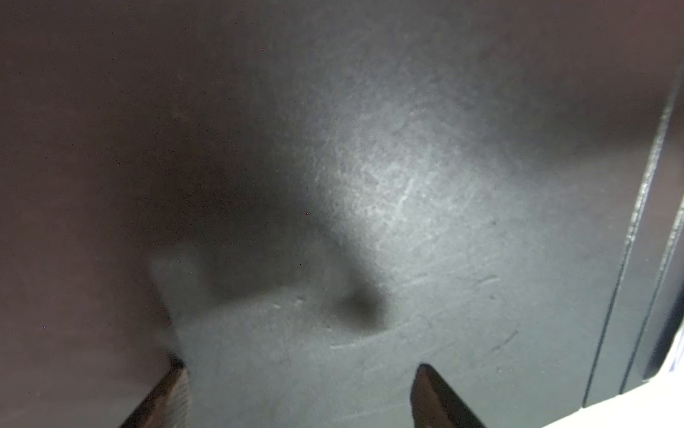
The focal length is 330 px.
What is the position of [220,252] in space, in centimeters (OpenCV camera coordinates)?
(-2.9, 0.8, 7.5)

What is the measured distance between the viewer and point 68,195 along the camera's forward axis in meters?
0.057

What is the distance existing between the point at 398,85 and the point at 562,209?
7.0 centimetres

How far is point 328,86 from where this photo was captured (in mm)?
67

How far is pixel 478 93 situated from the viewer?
8.1cm

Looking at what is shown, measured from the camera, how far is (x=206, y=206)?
69mm

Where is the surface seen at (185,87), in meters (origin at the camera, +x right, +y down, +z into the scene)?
(-0.029, -0.022, 0.057)

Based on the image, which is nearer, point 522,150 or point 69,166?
point 69,166

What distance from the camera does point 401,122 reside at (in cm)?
7.7

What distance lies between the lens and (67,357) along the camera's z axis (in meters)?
0.073

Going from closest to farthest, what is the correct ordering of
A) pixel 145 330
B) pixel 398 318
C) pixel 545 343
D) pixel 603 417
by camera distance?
pixel 145 330, pixel 398 318, pixel 545 343, pixel 603 417

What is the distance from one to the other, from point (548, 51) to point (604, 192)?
53 mm

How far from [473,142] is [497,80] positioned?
0.55 inches

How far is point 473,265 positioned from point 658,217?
7.1 centimetres

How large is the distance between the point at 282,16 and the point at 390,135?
0.034 meters

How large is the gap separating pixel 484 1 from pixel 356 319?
0.264 ft

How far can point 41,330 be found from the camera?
0.068 meters

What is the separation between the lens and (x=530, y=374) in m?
0.155

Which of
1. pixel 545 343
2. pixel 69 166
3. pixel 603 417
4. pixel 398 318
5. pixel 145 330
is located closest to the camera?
pixel 69 166

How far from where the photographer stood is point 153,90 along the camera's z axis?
2.16 inches

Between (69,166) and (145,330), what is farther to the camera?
(145,330)

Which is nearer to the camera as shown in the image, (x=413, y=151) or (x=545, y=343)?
(x=413, y=151)

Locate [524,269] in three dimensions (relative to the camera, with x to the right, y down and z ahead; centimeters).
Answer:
(5.7, 1.6, 11.9)
